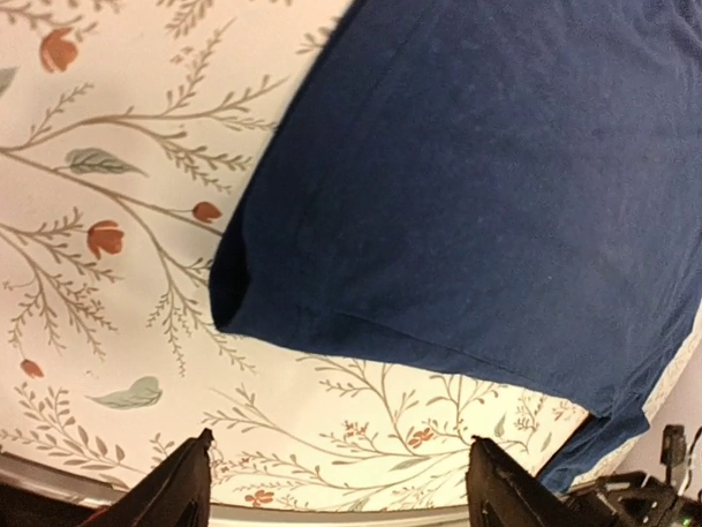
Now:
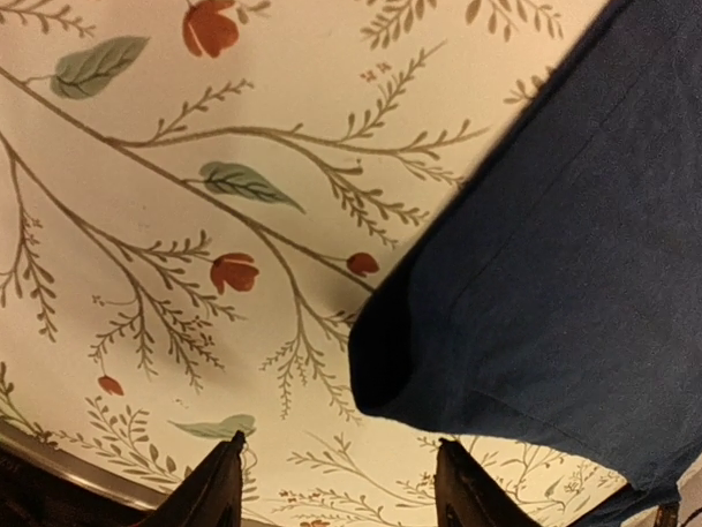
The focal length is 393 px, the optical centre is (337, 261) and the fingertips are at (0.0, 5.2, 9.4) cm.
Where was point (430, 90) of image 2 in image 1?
[229, 59]
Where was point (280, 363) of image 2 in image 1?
[163, 318]
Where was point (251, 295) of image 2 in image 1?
[123, 256]
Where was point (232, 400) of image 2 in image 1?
[133, 363]
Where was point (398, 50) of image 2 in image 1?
[196, 34]
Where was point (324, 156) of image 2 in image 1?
[154, 128]
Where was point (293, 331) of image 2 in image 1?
[164, 284]
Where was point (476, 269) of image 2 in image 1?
[307, 198]
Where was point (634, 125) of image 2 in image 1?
[438, 47]
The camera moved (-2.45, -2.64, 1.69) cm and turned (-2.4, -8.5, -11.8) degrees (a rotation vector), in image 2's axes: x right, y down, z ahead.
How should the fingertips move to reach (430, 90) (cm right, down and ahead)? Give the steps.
In image 1: (229, 59)
Lens distortion: too large to triangulate
Depth: about 8.2 cm
Right of the camera: about 2.1 cm
Down from the camera: about -3.9 cm
From the fingertips = (right, down, depth) - fingertips = (2.1, -3.9, 8.2) - (0.0, 5.2, 9.4) = (2.1, -9.1, -1.2) cm
Between the fingers? no
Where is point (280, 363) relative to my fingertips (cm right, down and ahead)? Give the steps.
In image 1: (163, 318)
Lens distortion: large, but it mostly cancels out here
Corrected for the turn = (163, 318) rotated by (2.4, 8.5, 11.8) degrees = (223, 270)
Shift in y = 270 - 363 = -93 px
Pixels from centre = 270 - 261 = 9 px
Depth = (focal length * move down - pixels from centre * move ahead) / shift = (393 * (-2.64) - 9 * 1.69) / (-93) = (-1037.52 - 15.21) / (-93) = -1052.73 / (-93) = 11.3 cm
Right of the camera = (x - centre x) * depth / focal length = (280 - 337) * 11.3 / 393 = -1.6 cm
Down from the camera = (y - centre y) * depth / focal length = (363 - 261) * 11.3 / 393 = 2.9 cm
From the fingertips = (right, down, depth) - fingertips = (-1.6, 2.9, 11.3) - (0.0, 5.2, 9.4) = (-1.6, -2.3, 1.9) cm
Between the fingers? no
